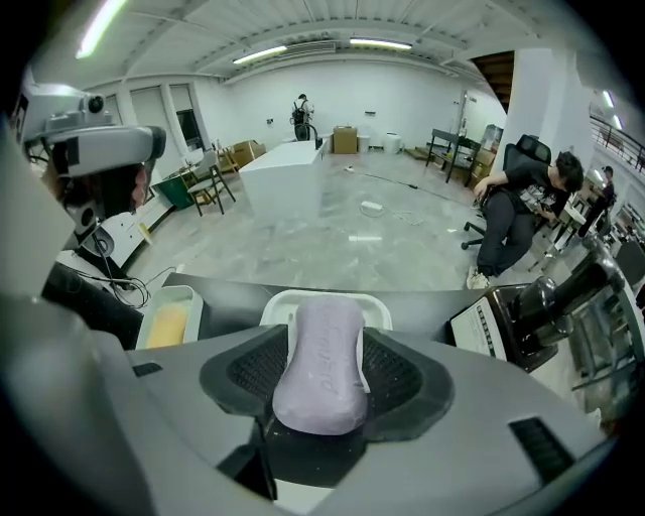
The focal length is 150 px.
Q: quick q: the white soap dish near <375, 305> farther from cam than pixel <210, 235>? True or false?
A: false
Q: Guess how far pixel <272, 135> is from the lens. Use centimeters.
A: Somewhere near 384.0 cm.
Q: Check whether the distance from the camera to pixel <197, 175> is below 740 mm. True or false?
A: false
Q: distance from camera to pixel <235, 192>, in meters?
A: That's 2.354 m.
